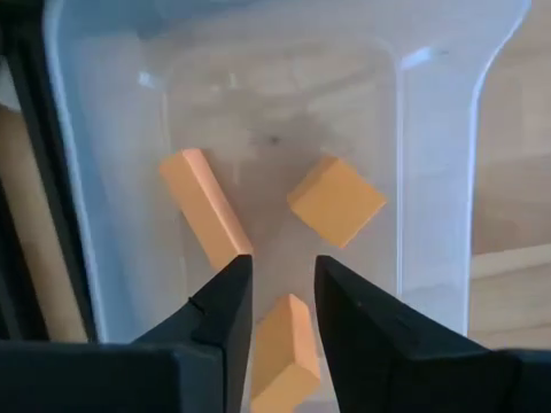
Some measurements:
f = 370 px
To get the tan wood-coloured block at <334, 201> over to the orange block at <186, 172>, would it have to go right or left in the image?
=> left
To steer the gripper away from the orange block at <186, 172>, which vertical direction in the image is correct?
=> down
